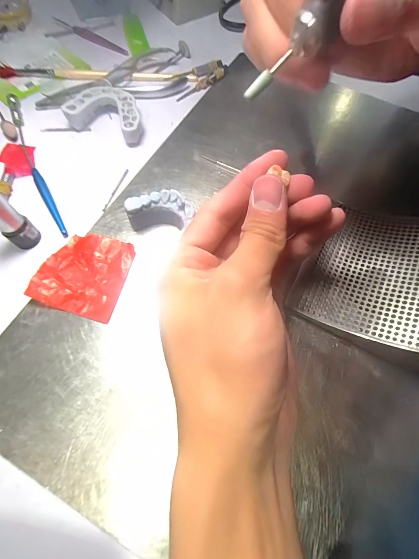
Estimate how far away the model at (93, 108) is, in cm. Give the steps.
Edge pixels: (61, 106), (142, 130)
Actual size across the line of sight ≈ 7.5 cm
Size in pixels = √((142 − 61)² + (130 − 106)²) = 84 px
Focal length ≈ 280 px
Depth = focal length × actual size / size in pixels = 280 × 7.5 / 84 = 25.0 cm
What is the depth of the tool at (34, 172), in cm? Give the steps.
Edge pixels: (11, 93), (63, 237)
Actual size across the line of sight ≈ 12.7 cm
Size in pixels = √((63 − 11)² + (237 − 93)²) = 153 px
Depth = focal length × actual size / size in pixels = 280 × 12.7 / 153 = 23.2 cm
